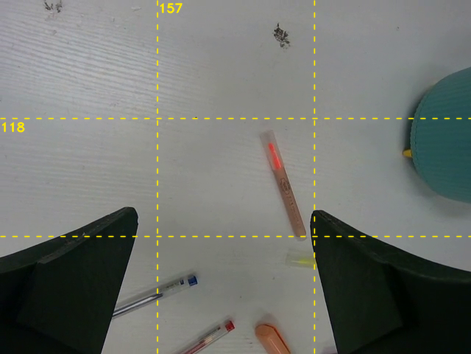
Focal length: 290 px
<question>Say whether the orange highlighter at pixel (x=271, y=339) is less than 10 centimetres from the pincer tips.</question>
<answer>no</answer>
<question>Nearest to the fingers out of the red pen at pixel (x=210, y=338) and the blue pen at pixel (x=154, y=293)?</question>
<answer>the blue pen</answer>
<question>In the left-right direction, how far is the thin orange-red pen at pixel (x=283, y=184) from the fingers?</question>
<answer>right 5.6 centimetres</answer>
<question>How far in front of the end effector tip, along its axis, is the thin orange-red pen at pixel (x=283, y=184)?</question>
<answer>10.0 centimetres</answer>
